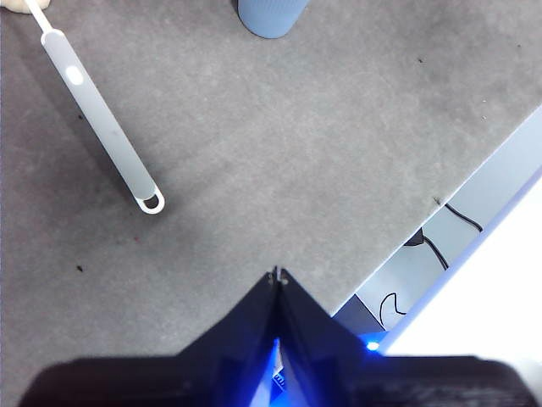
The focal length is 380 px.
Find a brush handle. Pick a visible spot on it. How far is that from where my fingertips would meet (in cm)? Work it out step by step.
Where the fingertips would meet: pixel (277, 281), depth ≈ 13.3 cm
Brush handle: pixel (100, 125), depth ≈ 29.8 cm
Forward = object depth − fingertip depth = 29.8 − 13.3 = 16.5 cm
Right of the fingertips ≈ -13.7 cm
Down from the fingertips ≈ -8.8 cm
Distance = √(forward² + right² + down²) = √(16.5² + (-13.7)² + (-8.8)²) = 23.2 cm
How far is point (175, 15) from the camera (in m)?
0.362
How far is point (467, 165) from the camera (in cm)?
40.0
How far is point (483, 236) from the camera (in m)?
0.390
